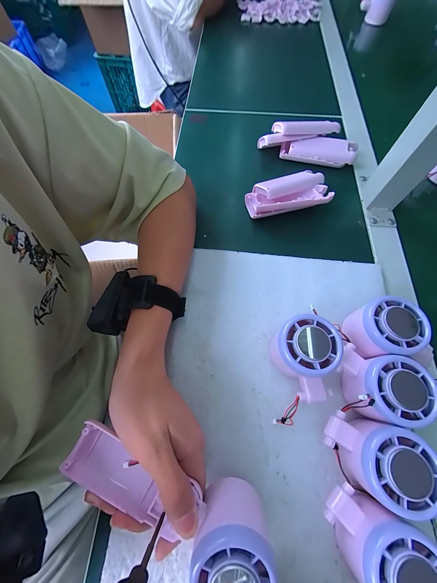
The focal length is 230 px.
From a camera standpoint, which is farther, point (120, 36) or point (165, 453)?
point (120, 36)

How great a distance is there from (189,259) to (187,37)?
2.753 ft

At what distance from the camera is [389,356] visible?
19.8cm

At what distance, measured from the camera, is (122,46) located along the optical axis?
1.154 meters

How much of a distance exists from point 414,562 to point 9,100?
405mm

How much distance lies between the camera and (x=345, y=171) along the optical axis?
369 mm

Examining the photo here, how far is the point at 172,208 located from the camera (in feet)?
0.824

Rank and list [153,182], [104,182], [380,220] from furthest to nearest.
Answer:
[380,220] → [153,182] → [104,182]

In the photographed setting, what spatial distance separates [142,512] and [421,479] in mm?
210

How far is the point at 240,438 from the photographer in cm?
21.8

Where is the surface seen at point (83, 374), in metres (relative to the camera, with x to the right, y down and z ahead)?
(-0.194, 0.120, 0.327)

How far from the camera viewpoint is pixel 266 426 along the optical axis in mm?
222

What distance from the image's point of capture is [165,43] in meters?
0.712

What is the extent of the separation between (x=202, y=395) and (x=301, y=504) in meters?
0.125

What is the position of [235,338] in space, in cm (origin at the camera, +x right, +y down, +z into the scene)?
(1.9, 5.4, 25.5)

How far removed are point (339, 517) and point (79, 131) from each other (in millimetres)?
370

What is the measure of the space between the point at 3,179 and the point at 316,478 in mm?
357

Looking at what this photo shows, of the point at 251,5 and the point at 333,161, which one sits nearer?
the point at 333,161

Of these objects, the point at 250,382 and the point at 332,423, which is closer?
the point at 332,423

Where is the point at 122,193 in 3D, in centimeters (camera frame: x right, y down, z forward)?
(-10.1, -10.3, 23.9)

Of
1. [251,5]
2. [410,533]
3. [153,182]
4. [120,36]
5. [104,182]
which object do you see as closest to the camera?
[410,533]

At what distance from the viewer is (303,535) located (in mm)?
193

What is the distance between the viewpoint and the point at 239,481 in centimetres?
18.9
